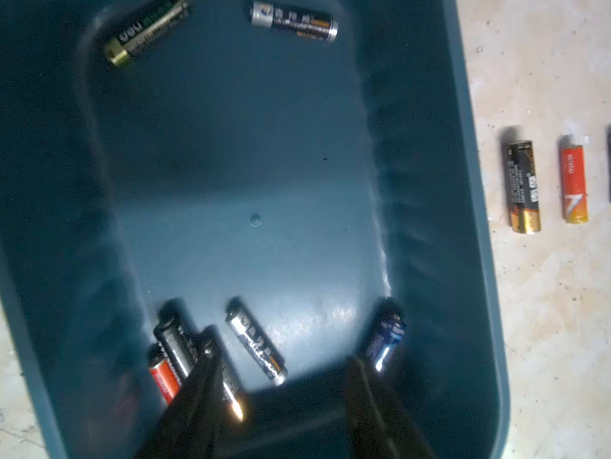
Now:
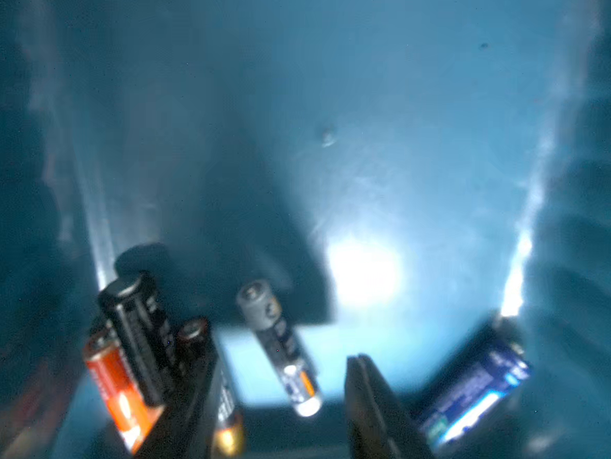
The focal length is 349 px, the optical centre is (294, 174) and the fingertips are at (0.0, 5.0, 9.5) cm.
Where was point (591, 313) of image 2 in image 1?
[420, 284]
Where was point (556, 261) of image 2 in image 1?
[399, 260]
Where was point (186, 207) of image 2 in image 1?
[187, 272]
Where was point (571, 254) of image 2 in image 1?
[403, 254]
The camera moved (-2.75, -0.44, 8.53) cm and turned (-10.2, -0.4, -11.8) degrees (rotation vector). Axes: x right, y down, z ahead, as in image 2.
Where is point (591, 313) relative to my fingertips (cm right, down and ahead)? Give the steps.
In image 1: (420, 284)
Lens distortion: small
Without the rotation = (420, 284) rotated by (10.2, 0.4, 11.8) degrees = (399, 242)
Parallax in x = 399 − 591 = -192 px
Pixels from centre = 399 − 294 = 105 px
Depth = (focal length × move right − pixels from centre × move ahead) ÷ parallax = (349 × (-2.75) − 105 × 8.53) ÷ (-192) = (-959.75 − 895.65) ÷ (-192) = -1855.4 ÷ (-192) = 9.7 cm
Right of the camera ≈ 8.3 cm
Down from the camera ≈ 3.6 cm
From the fingertips = (right, down, depth) − fingertips = (8.3, 3.6, 9.7) − (0.0, 5.0, 9.5) = (8.3, -1.4, 0.2) cm
Between the fingers? no
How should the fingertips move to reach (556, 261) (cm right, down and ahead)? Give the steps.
In image 1: (399, 260)
Lens distortion: small
Without the rotation = (399, 260) rotated by (10.2, 0.4, 11.8) degrees = (385, 216)
Parallax in x = 385 − 556 = -171 px
Pixels from centre = 385 − 294 = 91 px
Depth = (focal length × move right − pixels from centre × move ahead) ÷ parallax = (349 × (-2.75) − 91 × 8.53) ÷ (-171) = (-959.75 − 776.23) ÷ (-171) = -1735.98 ÷ (-171) = 10.2 cm
Right of the camera = (x − centre x) × depth ÷ focal length = (556 − 294) × 10.2 ÷ 349 = 7.7 cm
Down from the camera = (y − centre y) × depth ÷ focal length = (261 − 174) × 10.2 ÷ 349 = 2.5 cm
From the fingertips = (right, down, depth) − fingertips = (7.7, 2.5, 10.2) − (0.0, 5.0, 9.5) = (7.7, -2.5, 0.7) cm
Between the fingers? no
